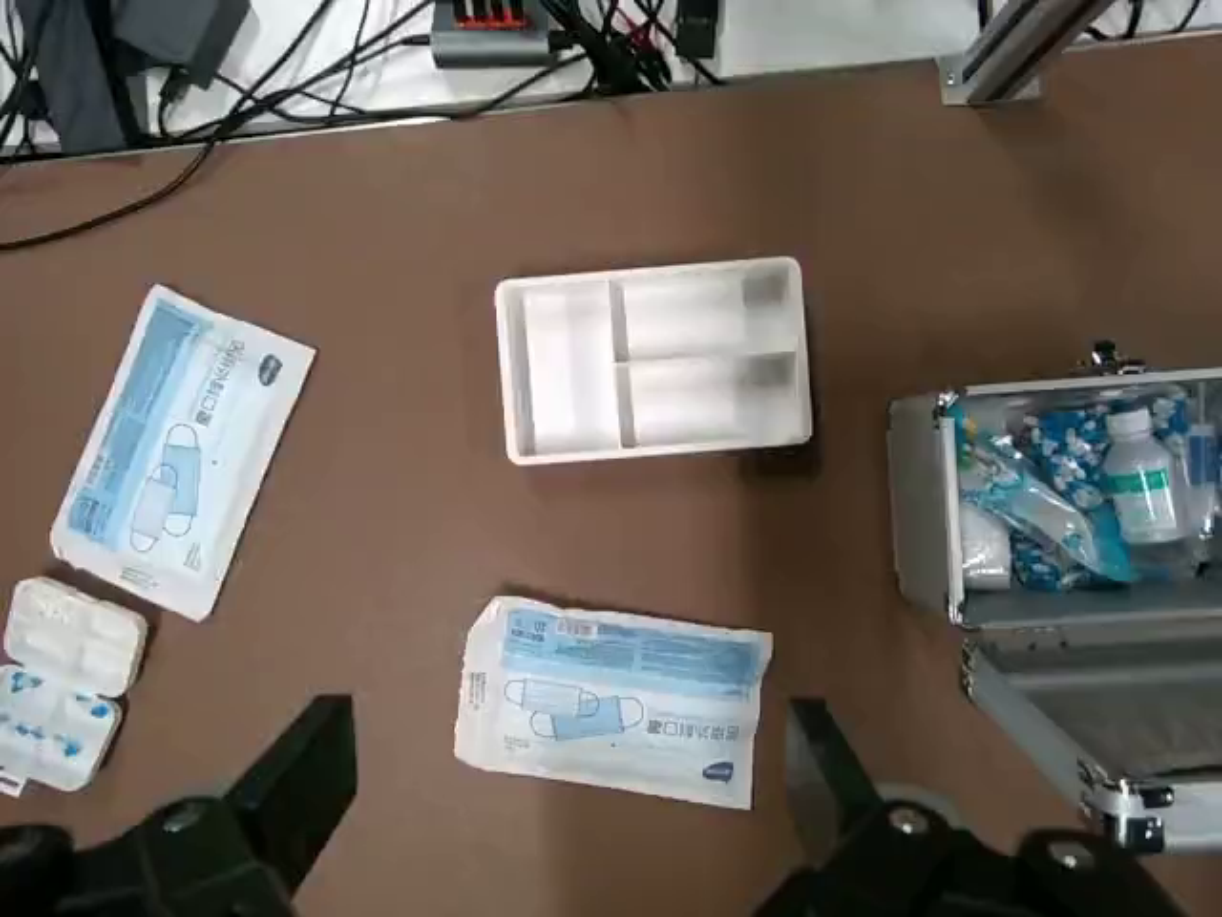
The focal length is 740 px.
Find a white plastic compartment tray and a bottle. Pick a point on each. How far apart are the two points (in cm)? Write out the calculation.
White plastic compartment tray: pixel (652, 362), depth ~ 60.0 cm
Bottle: pixel (1138, 476), depth ~ 53.2 cm
Difference in the image plane ~ 36.2 cm
Depth difference = 60.0 - 53.2 = 6.8 cm
Distance = sqrt(difference in the image plane**2 + depth difference**2) = sqrt(36.2**2 + 6.8**2) = 36.8 cm
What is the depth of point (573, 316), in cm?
60.4
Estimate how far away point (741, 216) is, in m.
0.599
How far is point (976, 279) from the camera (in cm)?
59.3
